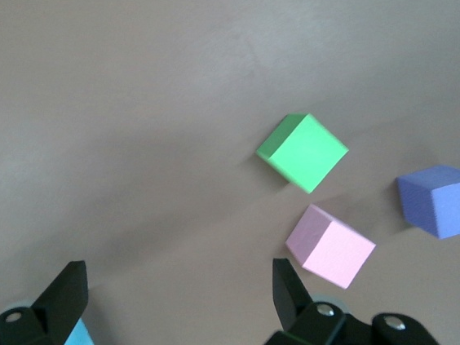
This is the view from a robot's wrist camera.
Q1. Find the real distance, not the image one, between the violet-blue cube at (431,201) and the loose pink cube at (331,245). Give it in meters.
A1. 0.123 meters

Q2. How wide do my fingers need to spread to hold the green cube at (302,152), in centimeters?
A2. 7.8 centimeters

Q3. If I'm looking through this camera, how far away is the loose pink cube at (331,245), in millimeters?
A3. 343 millimeters

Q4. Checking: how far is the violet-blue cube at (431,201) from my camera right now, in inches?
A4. 13.6 inches

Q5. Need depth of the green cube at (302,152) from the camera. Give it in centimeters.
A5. 33.1 centimeters

